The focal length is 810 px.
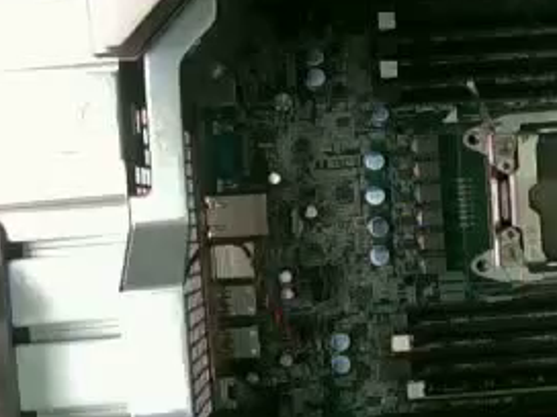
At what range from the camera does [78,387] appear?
38.2cm

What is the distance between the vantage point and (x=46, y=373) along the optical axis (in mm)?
384

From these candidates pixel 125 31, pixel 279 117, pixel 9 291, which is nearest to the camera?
pixel 125 31

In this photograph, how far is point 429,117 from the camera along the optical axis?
0.35 meters

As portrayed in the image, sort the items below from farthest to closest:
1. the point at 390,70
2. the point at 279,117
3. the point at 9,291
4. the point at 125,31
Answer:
the point at 9,291, the point at 279,117, the point at 390,70, the point at 125,31

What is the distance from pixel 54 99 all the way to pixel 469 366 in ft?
0.73

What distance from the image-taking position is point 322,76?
35.1cm

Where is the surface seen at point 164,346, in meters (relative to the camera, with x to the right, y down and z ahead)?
(-0.029, 0.036, 0.210)

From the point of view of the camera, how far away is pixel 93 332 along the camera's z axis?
0.38 meters

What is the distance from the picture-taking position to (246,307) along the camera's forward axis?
34.3 cm

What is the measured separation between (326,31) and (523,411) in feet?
0.62

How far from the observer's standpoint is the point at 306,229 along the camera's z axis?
0.36 m

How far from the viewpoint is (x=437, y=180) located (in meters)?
0.35

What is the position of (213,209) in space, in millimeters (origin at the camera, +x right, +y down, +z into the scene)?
(-25, 1, 331)

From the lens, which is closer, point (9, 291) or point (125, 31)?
point (125, 31)

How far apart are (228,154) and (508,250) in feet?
0.42

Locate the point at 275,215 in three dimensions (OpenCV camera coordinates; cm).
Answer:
(-0.1, 0.3, 35.7)

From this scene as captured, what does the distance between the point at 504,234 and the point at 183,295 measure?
7.25 inches

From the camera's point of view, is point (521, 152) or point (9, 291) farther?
point (9, 291)

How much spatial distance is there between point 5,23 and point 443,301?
0.24 m

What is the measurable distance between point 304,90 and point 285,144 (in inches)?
0.97

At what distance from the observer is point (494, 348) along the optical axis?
1.129 feet

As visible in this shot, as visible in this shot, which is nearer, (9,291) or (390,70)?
(390,70)
